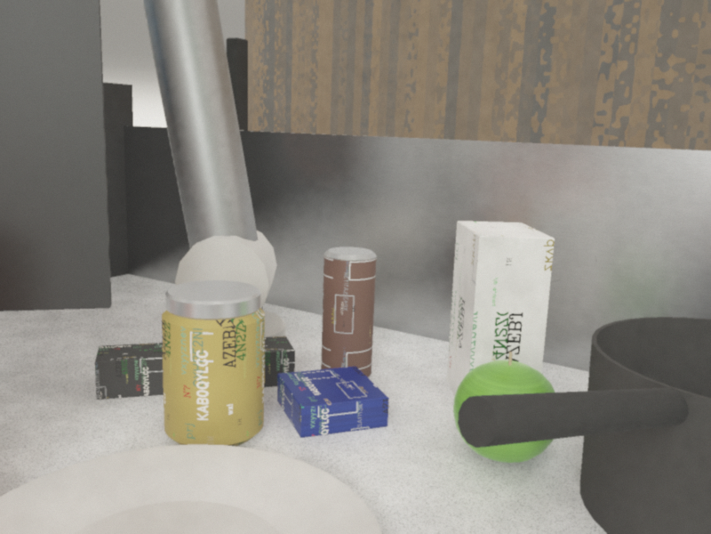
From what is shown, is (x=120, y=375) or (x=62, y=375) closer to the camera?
(x=120, y=375)

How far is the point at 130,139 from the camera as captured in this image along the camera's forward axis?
1087 mm

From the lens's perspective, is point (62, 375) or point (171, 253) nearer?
point (62, 375)

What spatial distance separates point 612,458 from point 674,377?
15.5 centimetres

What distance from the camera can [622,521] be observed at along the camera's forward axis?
43.0 centimetres

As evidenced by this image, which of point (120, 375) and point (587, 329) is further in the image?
point (587, 329)

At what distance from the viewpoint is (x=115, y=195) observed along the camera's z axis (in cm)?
109.5

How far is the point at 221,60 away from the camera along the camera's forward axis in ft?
2.286

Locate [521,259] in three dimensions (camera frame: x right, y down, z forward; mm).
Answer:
(144, -7, 584)

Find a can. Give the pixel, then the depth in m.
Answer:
(348, 308), 0.666 m

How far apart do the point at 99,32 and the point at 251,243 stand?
0.990ft

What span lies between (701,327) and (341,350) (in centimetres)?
32.4

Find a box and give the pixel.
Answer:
(331,401)

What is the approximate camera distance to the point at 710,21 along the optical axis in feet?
7.900

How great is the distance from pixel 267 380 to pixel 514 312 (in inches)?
9.83

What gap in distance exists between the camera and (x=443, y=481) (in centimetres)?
50.2

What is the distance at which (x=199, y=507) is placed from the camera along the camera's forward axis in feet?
1.474

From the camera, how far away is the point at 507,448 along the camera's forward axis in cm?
50.4

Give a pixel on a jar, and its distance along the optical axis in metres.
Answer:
(213,362), 0.516 metres

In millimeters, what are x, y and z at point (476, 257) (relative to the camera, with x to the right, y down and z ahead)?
(106, -8, 586)
